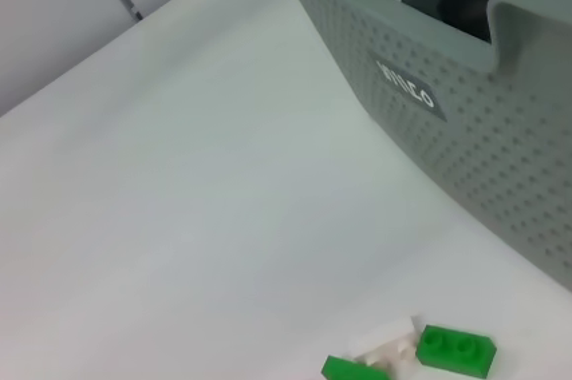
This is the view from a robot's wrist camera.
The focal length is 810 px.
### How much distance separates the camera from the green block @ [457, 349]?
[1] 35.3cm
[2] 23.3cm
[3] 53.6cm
1

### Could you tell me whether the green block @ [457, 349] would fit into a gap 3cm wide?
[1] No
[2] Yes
2

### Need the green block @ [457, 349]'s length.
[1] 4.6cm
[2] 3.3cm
2

